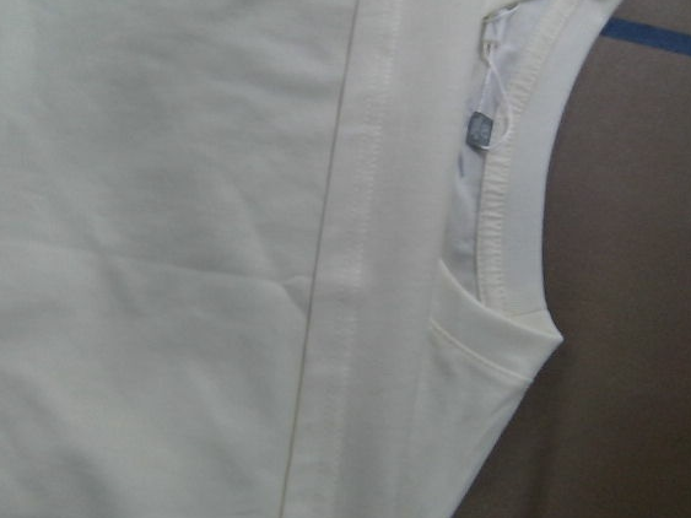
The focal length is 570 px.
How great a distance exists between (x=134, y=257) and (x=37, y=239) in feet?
0.141

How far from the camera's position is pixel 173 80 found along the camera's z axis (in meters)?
0.259

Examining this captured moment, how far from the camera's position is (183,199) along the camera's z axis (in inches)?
9.99

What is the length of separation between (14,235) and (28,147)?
40mm

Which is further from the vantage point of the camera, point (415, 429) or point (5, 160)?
point (5, 160)

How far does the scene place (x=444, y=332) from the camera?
240 millimetres

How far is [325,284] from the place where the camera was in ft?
0.811

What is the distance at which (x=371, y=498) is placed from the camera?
23.4 centimetres

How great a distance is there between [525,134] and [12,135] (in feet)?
0.754

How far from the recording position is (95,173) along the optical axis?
256 mm

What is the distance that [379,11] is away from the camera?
25.8 cm

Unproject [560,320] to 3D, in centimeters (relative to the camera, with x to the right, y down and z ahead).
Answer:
(9.4, 2.7, 24.4)

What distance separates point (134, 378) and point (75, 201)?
0.269 feet

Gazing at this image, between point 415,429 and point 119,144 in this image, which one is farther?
point 119,144

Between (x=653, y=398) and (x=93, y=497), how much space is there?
9.35 inches

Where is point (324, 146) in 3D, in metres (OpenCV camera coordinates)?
(-0.009, -0.050, 0.255)

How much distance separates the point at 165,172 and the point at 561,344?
0.189 meters

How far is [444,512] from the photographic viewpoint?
0.764ft

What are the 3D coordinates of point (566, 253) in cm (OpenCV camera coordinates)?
(9.7, -0.2, 24.7)

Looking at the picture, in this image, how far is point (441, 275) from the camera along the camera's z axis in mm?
244
